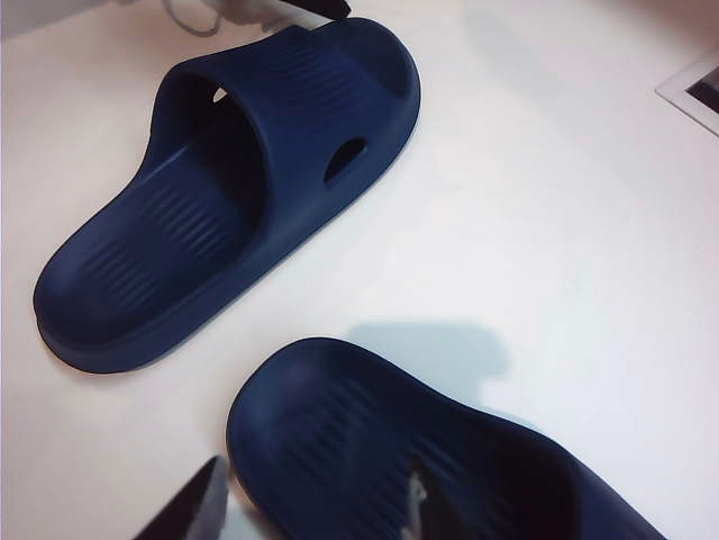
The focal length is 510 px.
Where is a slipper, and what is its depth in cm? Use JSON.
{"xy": [248, 169], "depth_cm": 31.4}
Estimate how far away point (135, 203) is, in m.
0.302
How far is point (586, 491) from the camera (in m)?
0.183
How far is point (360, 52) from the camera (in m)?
0.322
